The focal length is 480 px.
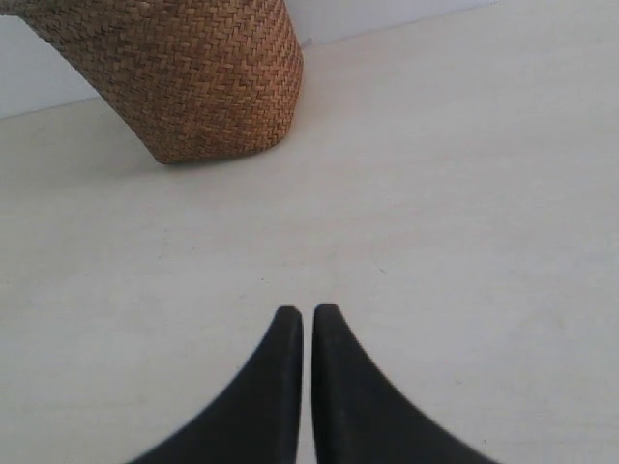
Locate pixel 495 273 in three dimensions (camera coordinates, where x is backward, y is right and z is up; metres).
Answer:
(-0.325, 0.127, -0.041)

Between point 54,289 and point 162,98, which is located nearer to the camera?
point 162,98

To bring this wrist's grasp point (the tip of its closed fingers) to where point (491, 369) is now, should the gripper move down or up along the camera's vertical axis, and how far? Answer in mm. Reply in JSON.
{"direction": "down", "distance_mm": 61}

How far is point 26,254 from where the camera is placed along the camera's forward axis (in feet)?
1.776

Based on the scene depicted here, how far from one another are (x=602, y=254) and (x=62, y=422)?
0.408 meters

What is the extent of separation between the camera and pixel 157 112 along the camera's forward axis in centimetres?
45.6

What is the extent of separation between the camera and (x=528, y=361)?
0.923ft

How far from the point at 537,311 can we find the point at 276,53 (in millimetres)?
316

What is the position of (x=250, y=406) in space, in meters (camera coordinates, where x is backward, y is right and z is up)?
(-0.073, -0.009, -0.030)

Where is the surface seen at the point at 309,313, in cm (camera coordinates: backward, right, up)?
(-10.9, 0.0, -2.3)

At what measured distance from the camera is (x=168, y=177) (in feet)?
1.779

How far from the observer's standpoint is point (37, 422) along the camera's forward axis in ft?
1.257

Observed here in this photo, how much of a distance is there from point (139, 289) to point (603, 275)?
0.367m

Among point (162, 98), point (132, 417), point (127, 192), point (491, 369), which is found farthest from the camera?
point (127, 192)

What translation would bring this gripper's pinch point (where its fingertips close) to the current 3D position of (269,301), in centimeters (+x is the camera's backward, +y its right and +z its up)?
(-25.8, -3.0, -3.8)

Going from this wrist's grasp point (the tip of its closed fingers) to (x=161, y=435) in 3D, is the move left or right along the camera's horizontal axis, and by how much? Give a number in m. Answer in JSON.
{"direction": "left", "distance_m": 0.102}

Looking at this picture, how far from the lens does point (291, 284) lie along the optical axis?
15.01 inches

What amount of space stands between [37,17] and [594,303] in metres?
0.440

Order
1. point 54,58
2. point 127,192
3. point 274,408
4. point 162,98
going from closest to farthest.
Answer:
point 274,408
point 162,98
point 127,192
point 54,58

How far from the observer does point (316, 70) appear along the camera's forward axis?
0.579m

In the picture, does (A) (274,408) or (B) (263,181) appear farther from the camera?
(B) (263,181)

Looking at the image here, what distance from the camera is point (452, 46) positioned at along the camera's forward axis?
0.512 m

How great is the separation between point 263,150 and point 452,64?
8.42 inches

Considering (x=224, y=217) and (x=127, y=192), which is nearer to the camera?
(x=224, y=217)

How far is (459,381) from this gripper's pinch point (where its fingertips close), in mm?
203

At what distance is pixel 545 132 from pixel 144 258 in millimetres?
376

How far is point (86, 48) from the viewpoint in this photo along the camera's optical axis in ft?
1.301
